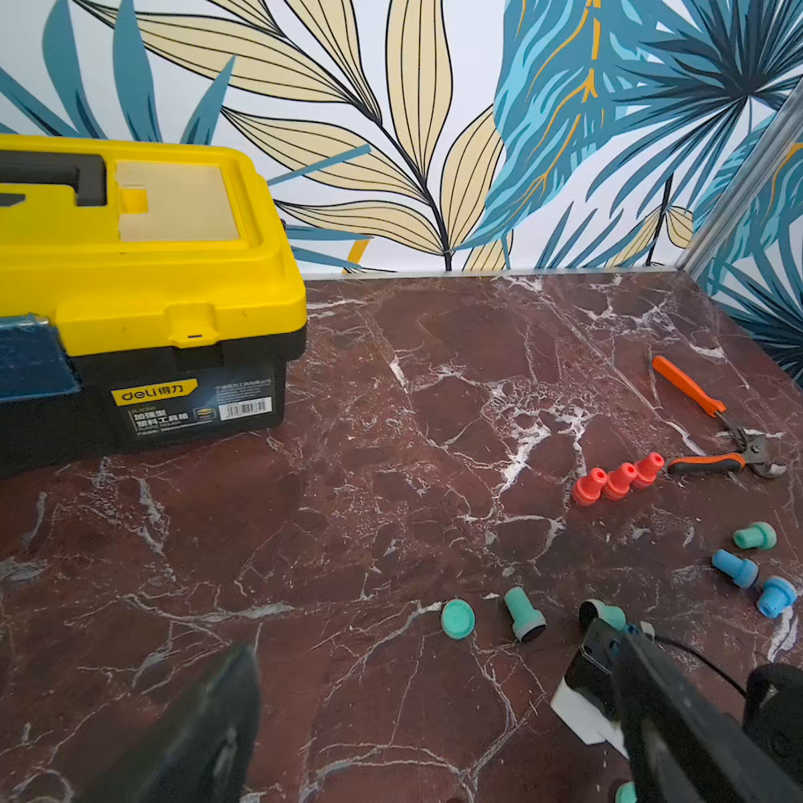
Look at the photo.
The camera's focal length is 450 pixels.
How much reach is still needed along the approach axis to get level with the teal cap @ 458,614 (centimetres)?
18.8cm
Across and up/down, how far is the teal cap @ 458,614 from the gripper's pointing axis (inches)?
Right 0.7in; down 8.7in
